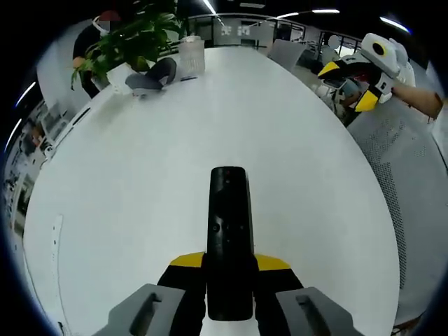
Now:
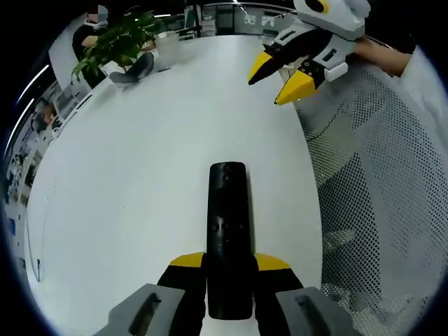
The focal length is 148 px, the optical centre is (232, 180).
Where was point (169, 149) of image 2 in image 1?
[285, 167]
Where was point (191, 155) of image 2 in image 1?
[311, 173]
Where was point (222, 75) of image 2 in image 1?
[270, 89]
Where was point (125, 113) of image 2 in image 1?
[172, 122]
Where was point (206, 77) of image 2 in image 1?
[256, 89]
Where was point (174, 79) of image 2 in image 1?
[217, 88]
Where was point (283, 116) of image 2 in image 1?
[344, 134]
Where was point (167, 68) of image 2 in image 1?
[192, 77]
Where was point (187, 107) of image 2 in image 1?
[268, 121]
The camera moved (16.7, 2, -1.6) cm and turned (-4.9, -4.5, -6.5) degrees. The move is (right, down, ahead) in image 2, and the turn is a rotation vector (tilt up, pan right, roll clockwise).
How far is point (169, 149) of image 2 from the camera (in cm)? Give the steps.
Same point in image 1: (285, 167)
Lens distortion: too large to triangulate
Depth ~ 18.5 cm
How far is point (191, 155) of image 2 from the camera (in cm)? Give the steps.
Same point in image 1: (311, 173)
Lens distortion: too large to triangulate
Depth ~ 17.9 cm
